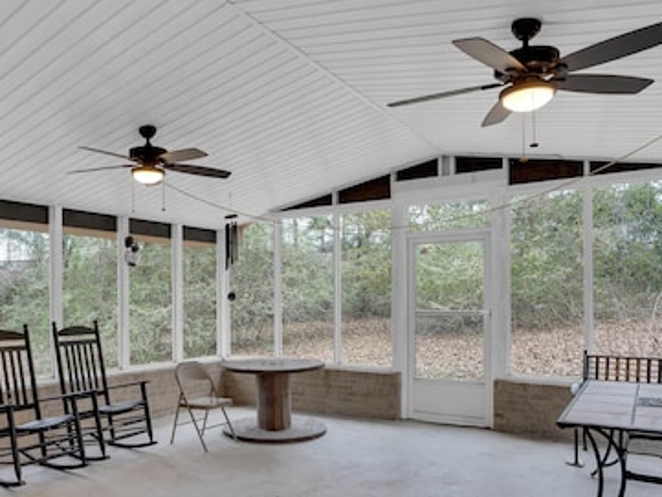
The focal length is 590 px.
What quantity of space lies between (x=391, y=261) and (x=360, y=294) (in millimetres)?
569

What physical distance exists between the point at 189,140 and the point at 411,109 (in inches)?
77.2

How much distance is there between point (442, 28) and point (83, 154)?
10.0 ft

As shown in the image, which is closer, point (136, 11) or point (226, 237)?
point (136, 11)

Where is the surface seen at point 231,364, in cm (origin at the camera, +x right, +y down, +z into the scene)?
(-102, 119, 589)

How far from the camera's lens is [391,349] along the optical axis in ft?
23.7

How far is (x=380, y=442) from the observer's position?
19.2ft

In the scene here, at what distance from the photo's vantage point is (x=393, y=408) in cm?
699

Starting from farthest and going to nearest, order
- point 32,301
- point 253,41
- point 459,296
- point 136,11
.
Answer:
point 459,296 → point 32,301 → point 253,41 → point 136,11

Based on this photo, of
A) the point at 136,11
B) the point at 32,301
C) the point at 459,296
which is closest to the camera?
the point at 136,11

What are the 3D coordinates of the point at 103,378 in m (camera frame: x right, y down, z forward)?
(-2.23, 1.28, 5.44)

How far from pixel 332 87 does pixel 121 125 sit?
1709 mm

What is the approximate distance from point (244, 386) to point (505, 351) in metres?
3.26

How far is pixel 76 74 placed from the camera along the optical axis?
364cm

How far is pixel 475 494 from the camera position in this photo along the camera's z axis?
4.42 meters

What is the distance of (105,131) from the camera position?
4494mm

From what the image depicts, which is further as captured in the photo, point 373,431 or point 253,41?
point 373,431

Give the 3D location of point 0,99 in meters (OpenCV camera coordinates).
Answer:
(-2.22, -1.01, 3.73)

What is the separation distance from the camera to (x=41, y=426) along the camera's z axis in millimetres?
4442

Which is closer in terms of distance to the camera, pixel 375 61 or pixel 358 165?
pixel 375 61

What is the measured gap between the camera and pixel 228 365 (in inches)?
226

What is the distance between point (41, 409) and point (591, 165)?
235 inches

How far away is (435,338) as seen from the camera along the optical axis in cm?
701
